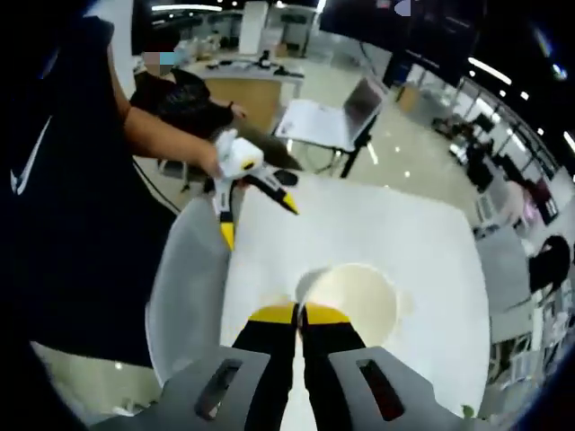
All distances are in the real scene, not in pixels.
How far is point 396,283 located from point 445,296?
27.0 centimetres

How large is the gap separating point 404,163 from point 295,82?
2.123 metres

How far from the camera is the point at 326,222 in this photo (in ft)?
1.966

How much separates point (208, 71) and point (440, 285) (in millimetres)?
2465

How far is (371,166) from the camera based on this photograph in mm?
2351

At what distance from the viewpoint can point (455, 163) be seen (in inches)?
128.18

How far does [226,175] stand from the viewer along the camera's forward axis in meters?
0.309

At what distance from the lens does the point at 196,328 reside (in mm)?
350

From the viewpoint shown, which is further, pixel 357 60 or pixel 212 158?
pixel 357 60

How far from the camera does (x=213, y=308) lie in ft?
1.359

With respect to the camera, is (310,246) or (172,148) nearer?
(172,148)

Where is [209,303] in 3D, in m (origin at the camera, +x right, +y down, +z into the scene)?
(-0.217, 0.211, 0.409)

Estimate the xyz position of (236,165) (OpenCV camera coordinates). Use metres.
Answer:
(-0.099, -0.088, 0.295)

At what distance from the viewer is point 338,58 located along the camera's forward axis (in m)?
4.184

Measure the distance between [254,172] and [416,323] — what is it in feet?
2.110

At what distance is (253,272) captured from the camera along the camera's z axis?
0.472m

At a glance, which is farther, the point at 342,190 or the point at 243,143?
the point at 342,190
